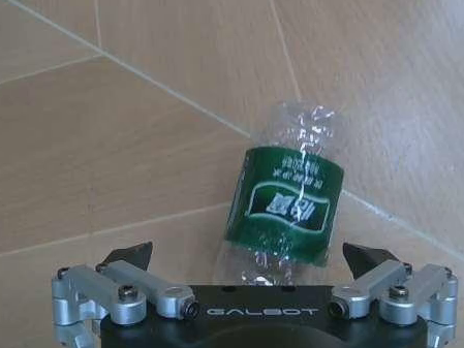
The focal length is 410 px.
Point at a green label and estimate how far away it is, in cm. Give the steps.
Position in the image: (289, 188)
Edges: (273, 252), (298, 152)
Size in the image = sqrt((298 - 273)**2 + (252 - 152)**2) = 103 px
Real size ~ 5.4 cm
Distance = focal length * real size / size in the image = 410 * 5.4 / 103 = 21.5 cm
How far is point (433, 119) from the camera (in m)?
0.271
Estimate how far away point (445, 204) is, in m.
0.254
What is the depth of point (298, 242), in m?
0.208
